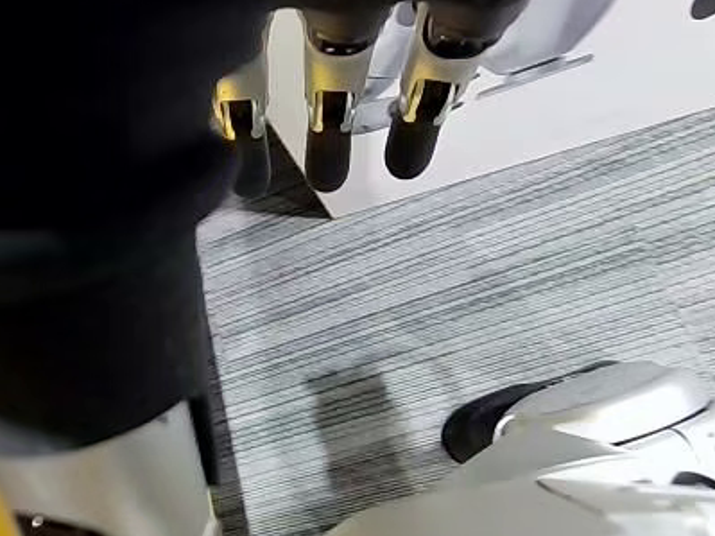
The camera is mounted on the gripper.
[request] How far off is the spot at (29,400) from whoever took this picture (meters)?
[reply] 0.057 m.
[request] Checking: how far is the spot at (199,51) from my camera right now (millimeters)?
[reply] 51 mm.
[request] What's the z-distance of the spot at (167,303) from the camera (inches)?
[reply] 2.4 in.
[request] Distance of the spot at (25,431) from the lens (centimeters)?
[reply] 6.0 cm.
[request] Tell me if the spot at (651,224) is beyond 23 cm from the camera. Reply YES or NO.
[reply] YES.
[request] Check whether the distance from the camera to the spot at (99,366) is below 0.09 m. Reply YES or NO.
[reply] YES.
